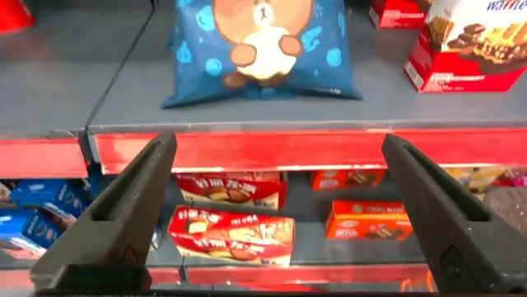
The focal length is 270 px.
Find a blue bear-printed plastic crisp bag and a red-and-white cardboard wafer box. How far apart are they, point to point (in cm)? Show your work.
Blue bear-printed plastic crisp bag: pixel (260, 49), depth: about 23.2 cm
Red-and-white cardboard wafer box: pixel (242, 238), depth: about 49.9 cm
Offset across the image: about 25.4 cm
Depth offset = 49.9 - 23.2 = 26.7 cm
Straight-line distance = sqrt(offset across the image^2 + depth offset^2) = sqrt(25.4^2 + 26.7^2) = 36.9 cm
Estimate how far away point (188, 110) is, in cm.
27.5
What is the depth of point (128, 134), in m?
0.26
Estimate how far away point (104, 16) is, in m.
0.42
